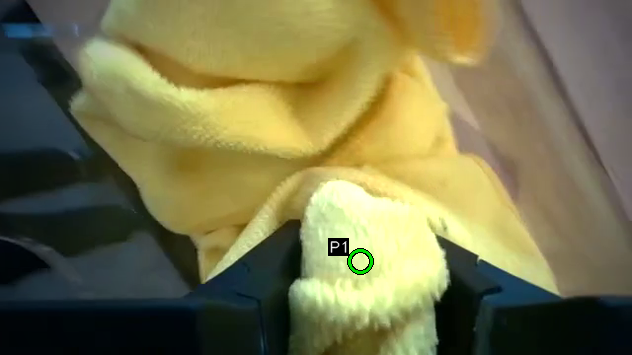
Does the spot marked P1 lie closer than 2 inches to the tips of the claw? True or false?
true
